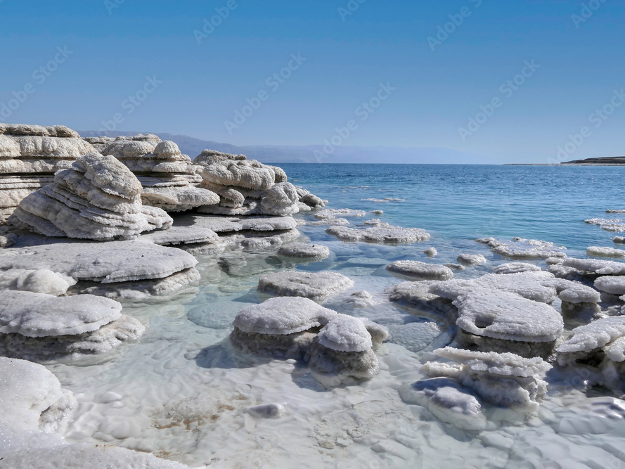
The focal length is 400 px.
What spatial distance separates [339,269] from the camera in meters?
8.00

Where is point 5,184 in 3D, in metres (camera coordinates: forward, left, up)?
(8.23, 6.46, 1.05)

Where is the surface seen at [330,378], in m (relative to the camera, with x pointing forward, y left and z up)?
(3.86, -0.17, -1.40)

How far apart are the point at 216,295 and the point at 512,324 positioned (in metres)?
4.12

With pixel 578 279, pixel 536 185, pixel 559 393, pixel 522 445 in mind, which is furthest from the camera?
pixel 536 185

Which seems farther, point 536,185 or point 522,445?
point 536,185

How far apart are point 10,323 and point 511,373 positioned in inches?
196

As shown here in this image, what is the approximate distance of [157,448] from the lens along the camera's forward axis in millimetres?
2846

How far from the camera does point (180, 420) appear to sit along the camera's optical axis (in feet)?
10.4

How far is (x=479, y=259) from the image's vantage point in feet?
29.0

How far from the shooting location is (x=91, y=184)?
7.55 meters

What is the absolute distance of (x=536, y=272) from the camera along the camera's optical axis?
6591 millimetres

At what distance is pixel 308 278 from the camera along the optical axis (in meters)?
6.57

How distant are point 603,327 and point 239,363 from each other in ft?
12.8

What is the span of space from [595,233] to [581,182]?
133 feet

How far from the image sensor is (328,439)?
305 cm

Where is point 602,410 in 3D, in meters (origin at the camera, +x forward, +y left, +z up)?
(3.40, -2.46, -1.49)

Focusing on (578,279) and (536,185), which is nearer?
(578,279)

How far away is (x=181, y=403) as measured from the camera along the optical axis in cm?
339

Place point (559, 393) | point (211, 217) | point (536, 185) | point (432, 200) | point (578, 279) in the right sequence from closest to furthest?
point (559, 393)
point (578, 279)
point (211, 217)
point (432, 200)
point (536, 185)

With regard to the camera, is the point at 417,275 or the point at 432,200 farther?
the point at 432,200

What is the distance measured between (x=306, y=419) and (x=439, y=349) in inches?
61.1

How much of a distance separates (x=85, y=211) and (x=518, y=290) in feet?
24.7
